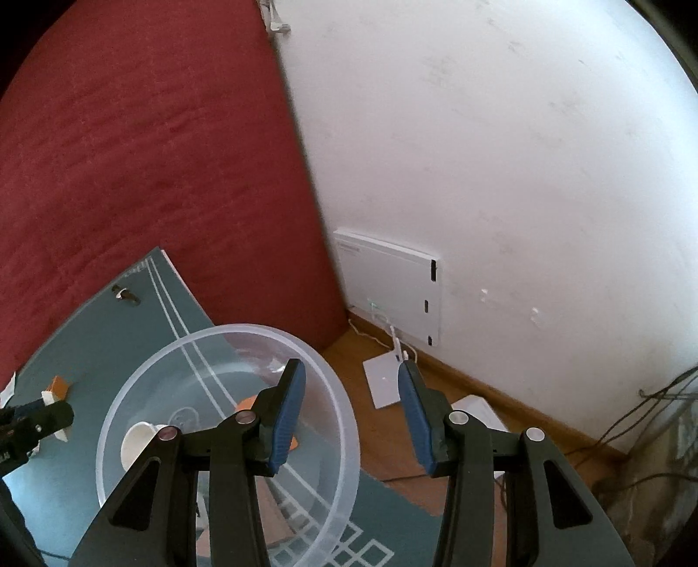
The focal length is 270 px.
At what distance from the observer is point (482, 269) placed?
0.58 meters

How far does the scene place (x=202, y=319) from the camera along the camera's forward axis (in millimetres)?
293

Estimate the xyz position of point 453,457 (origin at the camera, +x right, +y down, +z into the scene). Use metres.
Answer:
(0.029, 0.045, 0.062)

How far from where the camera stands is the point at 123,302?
14.84 inches

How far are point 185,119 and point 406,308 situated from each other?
0.86 meters

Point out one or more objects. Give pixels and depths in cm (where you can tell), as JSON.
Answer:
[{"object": "wooden floor", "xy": [434, 383]}, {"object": "white wall", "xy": [524, 174], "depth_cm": 38.2}]

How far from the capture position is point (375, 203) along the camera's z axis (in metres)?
0.72

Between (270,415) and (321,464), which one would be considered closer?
(270,415)

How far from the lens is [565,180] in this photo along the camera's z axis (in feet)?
1.06

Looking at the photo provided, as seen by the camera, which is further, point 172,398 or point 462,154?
point 462,154

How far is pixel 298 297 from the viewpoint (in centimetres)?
96.6

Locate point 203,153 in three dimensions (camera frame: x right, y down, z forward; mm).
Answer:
(-387, -377, 561)

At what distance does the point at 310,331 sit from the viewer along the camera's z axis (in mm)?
1064

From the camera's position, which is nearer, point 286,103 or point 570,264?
point 570,264

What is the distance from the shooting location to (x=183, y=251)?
0.62 metres

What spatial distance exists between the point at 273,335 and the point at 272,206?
0.67m

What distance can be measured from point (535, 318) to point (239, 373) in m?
0.61

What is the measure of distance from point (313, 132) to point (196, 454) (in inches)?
33.77
